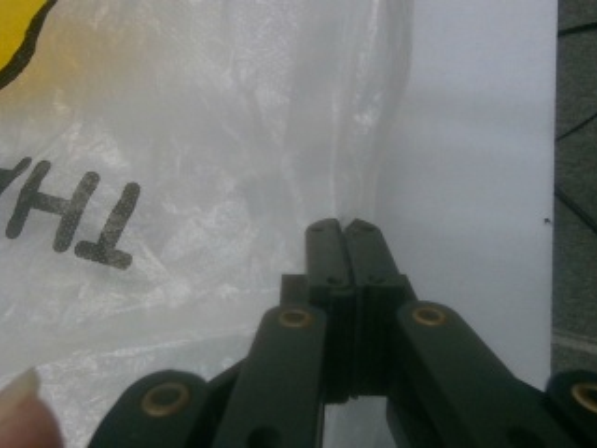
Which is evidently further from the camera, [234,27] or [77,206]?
[234,27]

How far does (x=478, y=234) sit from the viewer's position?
128 millimetres

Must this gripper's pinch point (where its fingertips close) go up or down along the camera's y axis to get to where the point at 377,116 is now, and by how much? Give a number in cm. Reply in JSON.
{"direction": "up", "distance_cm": 4.5}

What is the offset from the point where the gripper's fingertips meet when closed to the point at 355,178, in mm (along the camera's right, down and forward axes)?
(8, -22, 21)

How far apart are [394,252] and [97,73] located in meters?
0.15

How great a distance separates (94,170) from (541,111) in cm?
17.0

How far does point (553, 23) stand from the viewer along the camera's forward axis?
155 millimetres

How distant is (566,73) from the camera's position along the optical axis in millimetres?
913

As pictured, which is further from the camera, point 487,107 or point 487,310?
point 487,107

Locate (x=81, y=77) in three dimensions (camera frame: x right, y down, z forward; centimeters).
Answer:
(-9.6, -6.5, 18.0)

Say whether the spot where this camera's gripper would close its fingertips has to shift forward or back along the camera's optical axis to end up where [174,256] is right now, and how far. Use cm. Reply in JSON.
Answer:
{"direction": "forward", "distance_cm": 2.7}

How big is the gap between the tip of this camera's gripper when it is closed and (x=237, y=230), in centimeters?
4.2

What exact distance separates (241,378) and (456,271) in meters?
0.09

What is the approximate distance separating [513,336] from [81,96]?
190mm

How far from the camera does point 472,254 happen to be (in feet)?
0.41

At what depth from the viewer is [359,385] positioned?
0.264ft

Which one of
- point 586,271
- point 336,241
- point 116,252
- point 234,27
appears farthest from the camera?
point 586,271

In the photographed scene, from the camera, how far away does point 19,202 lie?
0.16 m

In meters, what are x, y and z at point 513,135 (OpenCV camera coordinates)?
(0.075, -0.031, 0.140)

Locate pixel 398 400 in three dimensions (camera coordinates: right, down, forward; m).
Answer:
(0.018, 0.032, 0.074)

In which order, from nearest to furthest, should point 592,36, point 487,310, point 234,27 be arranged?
point 487,310
point 234,27
point 592,36

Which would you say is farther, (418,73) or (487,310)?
(418,73)

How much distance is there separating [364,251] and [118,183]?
11.0 centimetres

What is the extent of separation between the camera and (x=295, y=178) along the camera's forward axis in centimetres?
14.4

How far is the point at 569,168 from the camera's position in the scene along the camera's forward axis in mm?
834

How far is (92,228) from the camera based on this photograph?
0.486 feet

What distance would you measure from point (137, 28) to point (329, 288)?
0.17 metres
